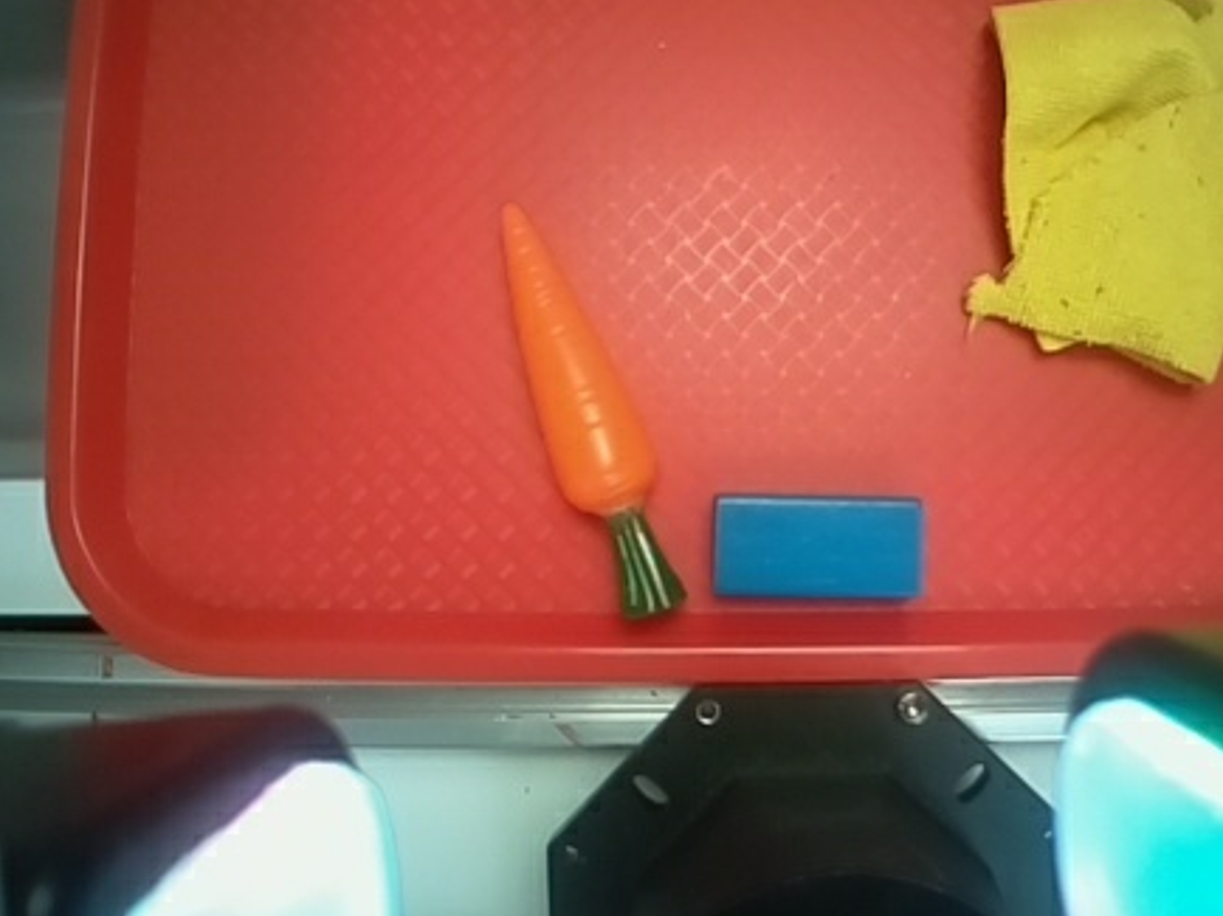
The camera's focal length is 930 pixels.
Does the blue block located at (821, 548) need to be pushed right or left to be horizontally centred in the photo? Left.
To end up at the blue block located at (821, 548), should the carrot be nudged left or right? Right.
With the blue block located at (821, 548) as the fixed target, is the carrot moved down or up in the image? Down.
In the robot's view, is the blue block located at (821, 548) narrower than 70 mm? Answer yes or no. Yes.
